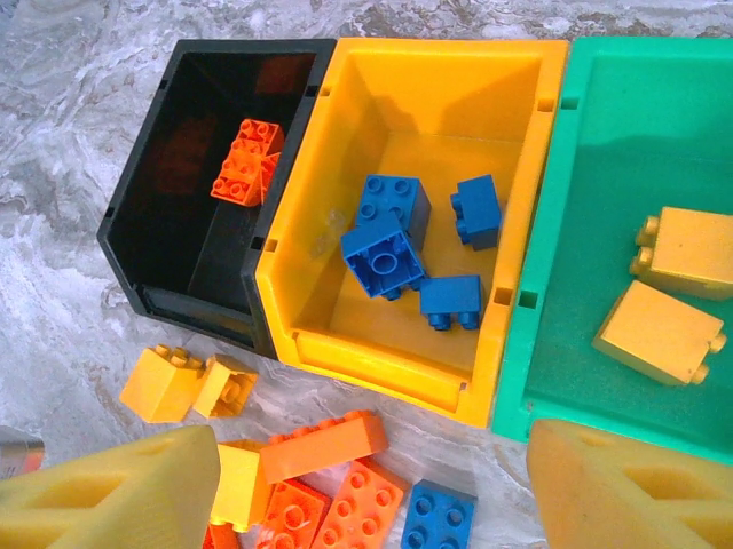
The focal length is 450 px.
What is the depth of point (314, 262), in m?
0.251
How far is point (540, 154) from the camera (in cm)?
19.1
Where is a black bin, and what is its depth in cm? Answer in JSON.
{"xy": [201, 269], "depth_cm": 33.2}
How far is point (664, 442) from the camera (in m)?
0.177
